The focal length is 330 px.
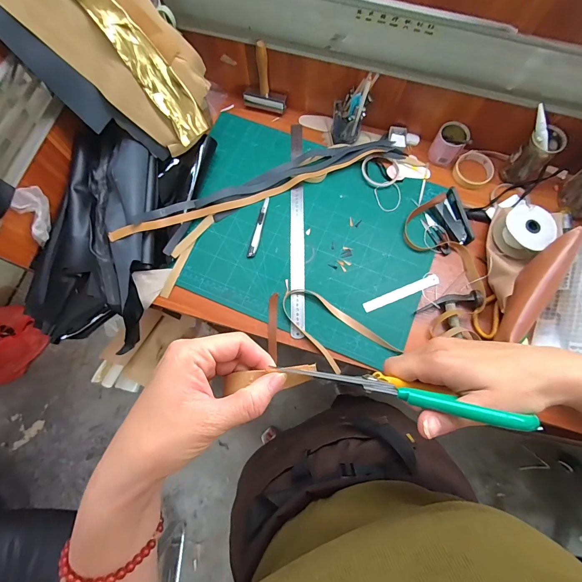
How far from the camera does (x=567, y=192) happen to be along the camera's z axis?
726 mm

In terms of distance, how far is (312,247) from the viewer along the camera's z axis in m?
0.713

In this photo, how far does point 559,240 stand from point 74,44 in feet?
3.128

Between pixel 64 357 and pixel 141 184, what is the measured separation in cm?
99.0

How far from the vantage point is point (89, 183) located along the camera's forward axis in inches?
27.07

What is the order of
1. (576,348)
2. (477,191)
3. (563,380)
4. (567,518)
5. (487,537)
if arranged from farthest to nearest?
1. (567,518)
2. (477,191)
3. (576,348)
4. (563,380)
5. (487,537)

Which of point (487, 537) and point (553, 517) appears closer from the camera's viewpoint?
point (487, 537)

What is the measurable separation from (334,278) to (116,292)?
44.4cm

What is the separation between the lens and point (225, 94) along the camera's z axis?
834 millimetres

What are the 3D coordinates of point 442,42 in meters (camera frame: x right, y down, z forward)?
(0.270, -0.444, 0.580)

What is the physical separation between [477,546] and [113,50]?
32.64 inches

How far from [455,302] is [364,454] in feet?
1.260

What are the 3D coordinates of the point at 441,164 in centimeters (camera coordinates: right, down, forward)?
(34.6, -29.2, 74.8)

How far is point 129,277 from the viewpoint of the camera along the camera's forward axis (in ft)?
2.114

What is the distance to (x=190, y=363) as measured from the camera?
8.26 inches

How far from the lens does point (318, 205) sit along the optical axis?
0.739 m

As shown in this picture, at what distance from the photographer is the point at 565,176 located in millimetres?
744

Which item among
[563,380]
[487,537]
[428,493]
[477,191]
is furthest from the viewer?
[477,191]

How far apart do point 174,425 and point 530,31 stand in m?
0.764

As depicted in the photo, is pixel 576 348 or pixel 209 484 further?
pixel 209 484

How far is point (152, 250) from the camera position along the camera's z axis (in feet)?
2.244

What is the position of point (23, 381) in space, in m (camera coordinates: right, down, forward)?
(-1.090, 0.370, 1.325)

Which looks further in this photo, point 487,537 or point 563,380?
point 563,380
